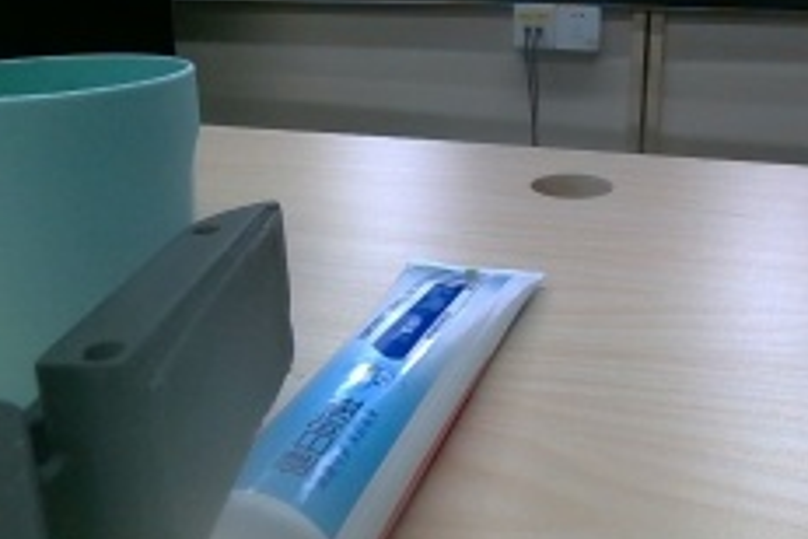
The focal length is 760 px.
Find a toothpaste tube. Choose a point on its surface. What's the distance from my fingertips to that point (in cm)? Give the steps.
Where the fingertips would meet: pixel (573, 239), depth ≈ 11.2 cm
Toothpaste tube: pixel (341, 453), depth ≈ 16.3 cm
Forward = object depth − fingertip depth = 16.3 − 11.2 = 5.1 cm
Right of the fingertips ≈ -4.6 cm
Down from the fingertips ≈ 4.9 cm
Distance = √(forward² + right² + down²) = √(5.1² + (-4.6)² + 4.9²) = 8.4 cm
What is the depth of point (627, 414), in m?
0.234
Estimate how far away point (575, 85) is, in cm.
150.4
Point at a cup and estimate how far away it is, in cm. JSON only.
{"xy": [36, 145], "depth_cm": 19.6}
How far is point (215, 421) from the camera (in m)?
0.077
